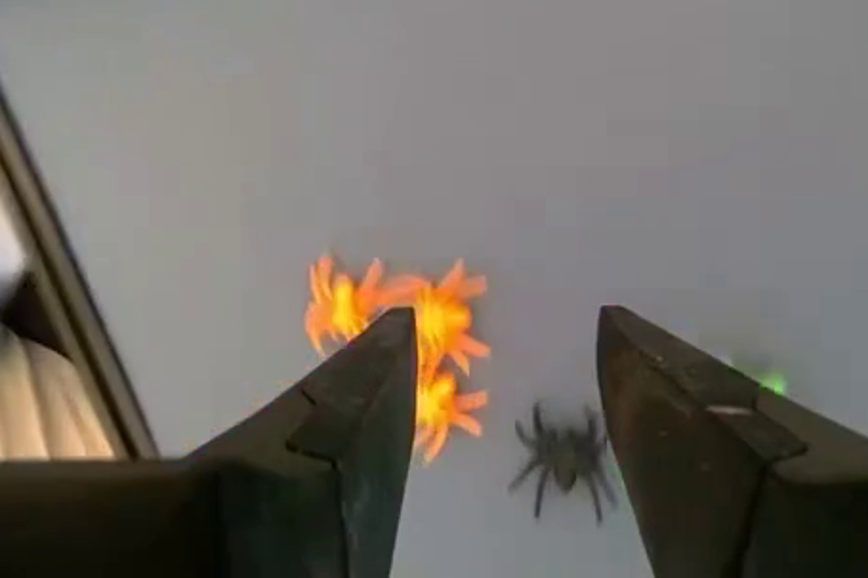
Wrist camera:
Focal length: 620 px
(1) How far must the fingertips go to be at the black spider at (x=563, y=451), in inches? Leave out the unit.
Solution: 3.5
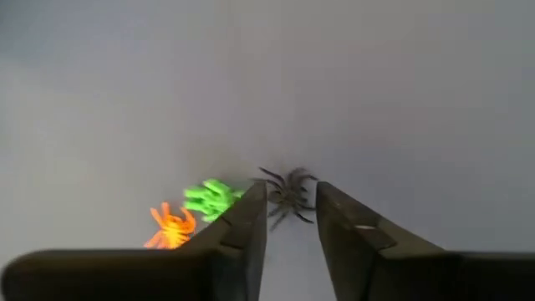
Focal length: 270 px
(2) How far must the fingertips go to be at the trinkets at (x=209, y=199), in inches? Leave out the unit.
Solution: 1.7
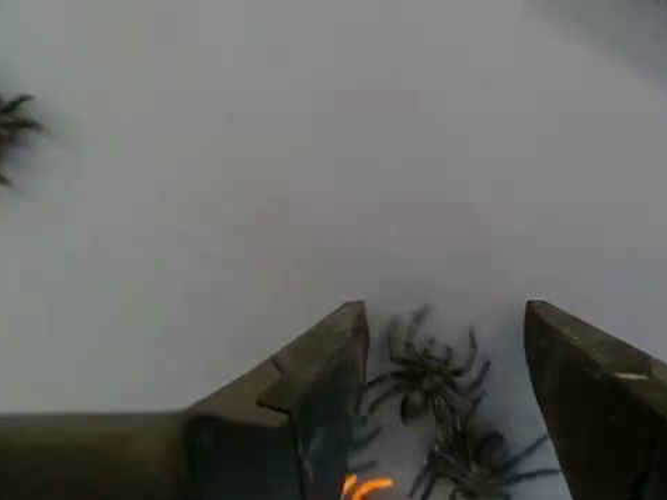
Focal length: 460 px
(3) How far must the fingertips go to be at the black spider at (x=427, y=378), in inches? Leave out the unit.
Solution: 0.5
